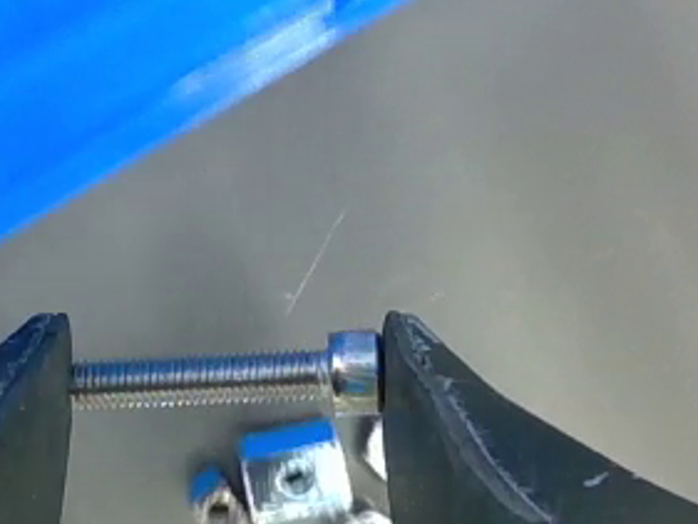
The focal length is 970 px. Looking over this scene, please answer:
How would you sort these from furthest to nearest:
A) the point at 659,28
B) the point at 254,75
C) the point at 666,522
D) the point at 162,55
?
1. the point at 659,28
2. the point at 254,75
3. the point at 162,55
4. the point at 666,522

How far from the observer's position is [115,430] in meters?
0.189

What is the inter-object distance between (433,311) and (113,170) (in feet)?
0.232

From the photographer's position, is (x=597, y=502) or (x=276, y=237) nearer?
(x=597, y=502)

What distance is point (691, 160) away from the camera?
0.699ft

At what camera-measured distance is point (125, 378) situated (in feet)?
0.460

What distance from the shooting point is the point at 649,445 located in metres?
0.210

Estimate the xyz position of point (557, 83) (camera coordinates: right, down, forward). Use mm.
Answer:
(43, -37, 208)

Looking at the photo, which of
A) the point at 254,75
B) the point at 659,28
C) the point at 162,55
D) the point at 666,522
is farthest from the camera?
the point at 659,28

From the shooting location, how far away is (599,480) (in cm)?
8.9

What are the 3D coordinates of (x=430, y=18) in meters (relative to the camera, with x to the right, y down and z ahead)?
(0.017, -0.051, 0.203)

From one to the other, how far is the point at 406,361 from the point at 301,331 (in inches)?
2.94

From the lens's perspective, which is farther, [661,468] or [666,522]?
[661,468]

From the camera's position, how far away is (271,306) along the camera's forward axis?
19.5 centimetres

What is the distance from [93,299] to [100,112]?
3.30 inches

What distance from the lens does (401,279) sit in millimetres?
201

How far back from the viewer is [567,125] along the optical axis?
0.208 metres

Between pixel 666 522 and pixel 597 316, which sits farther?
pixel 597 316

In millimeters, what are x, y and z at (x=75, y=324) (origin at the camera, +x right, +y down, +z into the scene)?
(-54, 12, 188)

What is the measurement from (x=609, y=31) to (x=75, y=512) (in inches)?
5.81

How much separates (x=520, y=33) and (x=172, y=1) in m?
0.110

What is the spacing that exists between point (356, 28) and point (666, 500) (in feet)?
0.444

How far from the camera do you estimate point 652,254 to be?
0.211m
